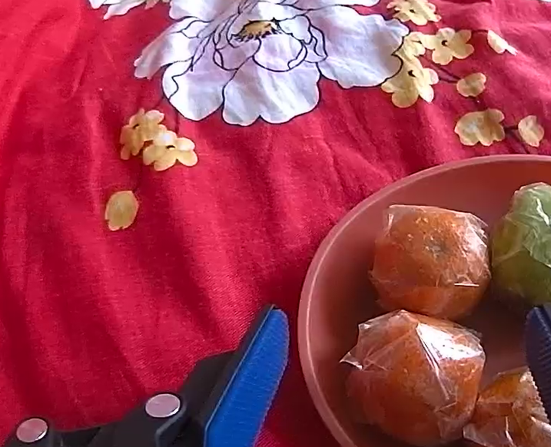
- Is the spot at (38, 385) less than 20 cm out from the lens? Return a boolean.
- True
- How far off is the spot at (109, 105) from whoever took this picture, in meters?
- 0.229 m.
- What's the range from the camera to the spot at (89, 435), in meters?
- 0.082 m.
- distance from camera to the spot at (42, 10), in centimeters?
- 26.1 cm.
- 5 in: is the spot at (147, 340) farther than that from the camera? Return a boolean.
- True
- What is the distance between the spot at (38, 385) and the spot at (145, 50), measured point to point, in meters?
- 0.184 m.
